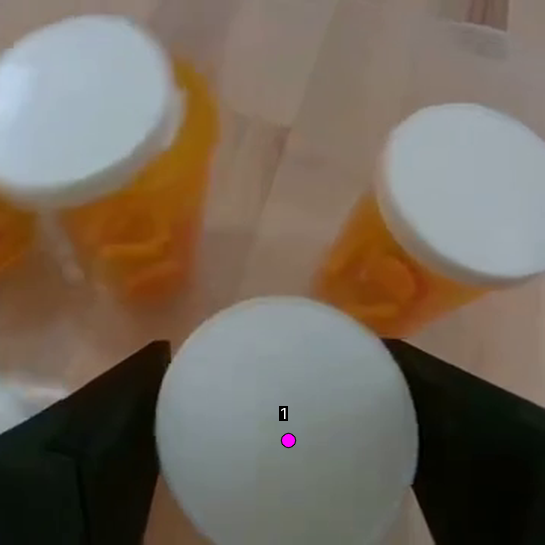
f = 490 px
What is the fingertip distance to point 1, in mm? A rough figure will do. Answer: About 30 millimetres
